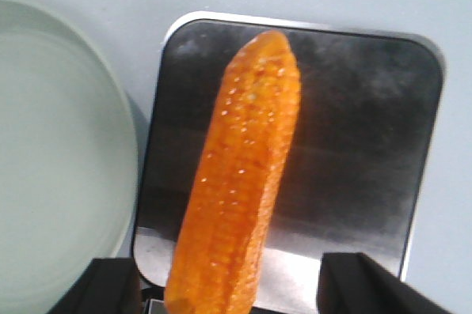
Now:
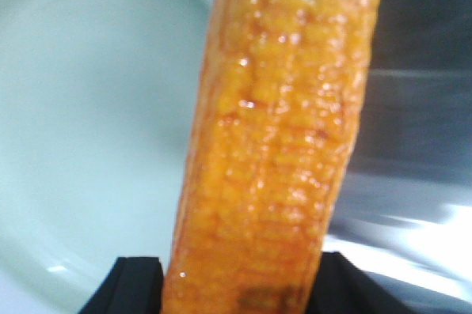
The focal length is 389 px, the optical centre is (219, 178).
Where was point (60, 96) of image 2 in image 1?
out of view
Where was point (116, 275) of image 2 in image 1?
on the gripper
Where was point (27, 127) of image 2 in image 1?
out of view
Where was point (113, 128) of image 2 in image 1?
out of view
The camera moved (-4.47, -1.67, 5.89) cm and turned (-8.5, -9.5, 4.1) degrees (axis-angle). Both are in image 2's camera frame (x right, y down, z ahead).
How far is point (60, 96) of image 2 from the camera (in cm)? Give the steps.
Match in image 1: out of view, so can't triangulate
Depth by eye ≈ 21.6 cm
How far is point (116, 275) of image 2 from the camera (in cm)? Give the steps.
Match in image 1: it moves with the camera, so can't triangulate
Depth by eye ≈ 10.0 cm
